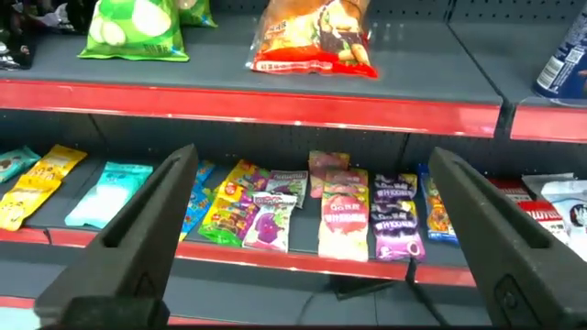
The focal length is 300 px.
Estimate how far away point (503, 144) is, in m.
0.768
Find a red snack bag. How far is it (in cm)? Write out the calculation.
Pixel: (312, 37)
Edge pixels: (255, 39), (367, 39)
Size in the image = 367 - 255 = 112 px
Real size ≈ 15.9 cm
Distance from the camera = focal length × real size / size in the image = 300 × 15.9 / 112 = 42.6 cm
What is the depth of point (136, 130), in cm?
87.3
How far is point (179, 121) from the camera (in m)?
0.831
